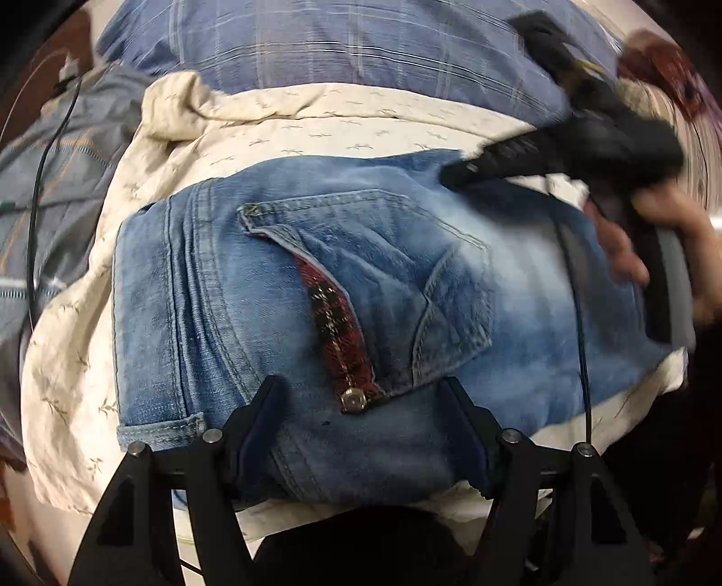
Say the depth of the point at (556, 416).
0.120 m.
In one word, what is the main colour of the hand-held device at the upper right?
Black
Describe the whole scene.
A folded pair of blue jeans with a plaid-trimmed pocket lies on a cream sheet with a small leaf print, with other fabrics around it. Two black gripper jaws reach in from the bottom edge. At the right, a person's hand holds another black device over the jeans.
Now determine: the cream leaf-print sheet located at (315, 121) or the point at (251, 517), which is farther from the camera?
The cream leaf-print sheet located at (315, 121).
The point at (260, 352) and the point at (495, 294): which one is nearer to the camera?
The point at (260, 352).
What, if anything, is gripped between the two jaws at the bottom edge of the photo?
Nothing is gripped between them; the jaws are spread open at the folded garment.
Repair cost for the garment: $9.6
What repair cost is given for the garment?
The repair cost given is $9.6.
